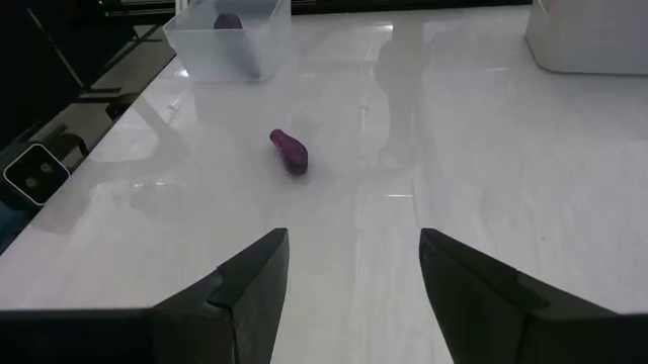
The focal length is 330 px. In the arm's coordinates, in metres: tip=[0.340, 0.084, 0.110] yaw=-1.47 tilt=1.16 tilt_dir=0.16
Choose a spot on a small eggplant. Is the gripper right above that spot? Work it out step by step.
Small eggplant: pixel (294, 152)
Spot straight below the gripper: (366, 354)
Gap right in the picture ≈ -0.048 m
Gap up in the picture ≈ 0.156 m
Picture right, in the arm's axes = (cos(yaw), sin(yaw)) = (cos(-1.47), sin(-1.47)) = (0.101, -0.995)
Picture up, in the arm's axes = (-sin(yaw), cos(yaw)) = (0.995, 0.101)
Move = gap right * picture right + gap up * picture up = -0.048 * (0.101, -0.995) + 0.156 * (0.995, 0.101) = (0.150, 0.064) m
Goal = tip + move = (0.340, 0.084) + (0.150, 0.064) = (0.490, 0.148) m
Length of the move = sqrt(0.150^2 + 0.064^2) = 0.163 m
Lined up (within 0.02 m)? 0.163 >= 0.02, so no
